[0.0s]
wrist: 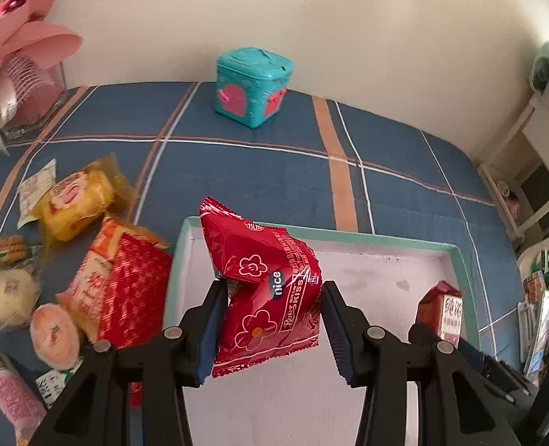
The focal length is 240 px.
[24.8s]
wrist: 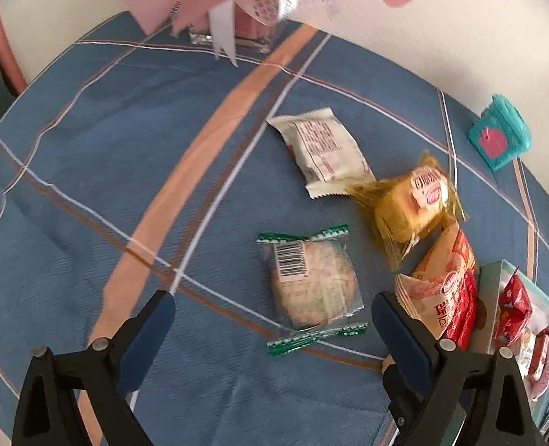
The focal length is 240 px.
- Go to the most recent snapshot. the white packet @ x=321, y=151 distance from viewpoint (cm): 17
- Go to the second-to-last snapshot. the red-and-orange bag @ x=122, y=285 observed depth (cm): 13
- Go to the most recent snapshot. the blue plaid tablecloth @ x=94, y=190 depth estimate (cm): 15
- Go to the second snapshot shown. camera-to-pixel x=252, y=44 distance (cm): 24
